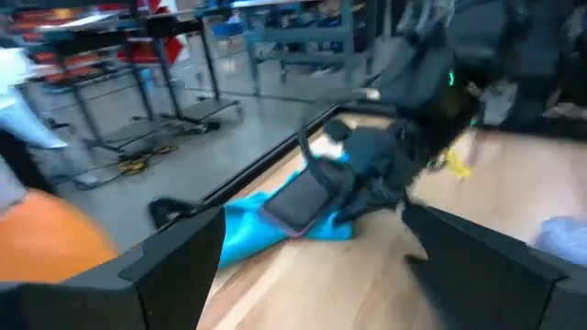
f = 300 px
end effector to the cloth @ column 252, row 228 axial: 0.223m.
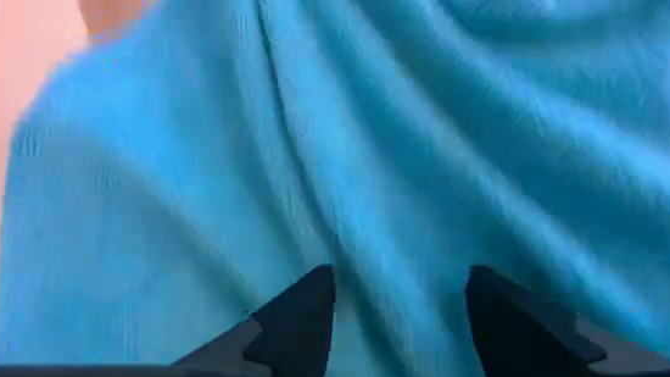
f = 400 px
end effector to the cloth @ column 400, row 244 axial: 0.008m.
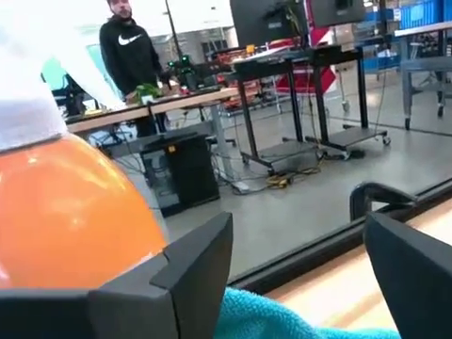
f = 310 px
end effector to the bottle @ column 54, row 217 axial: 0.012m.
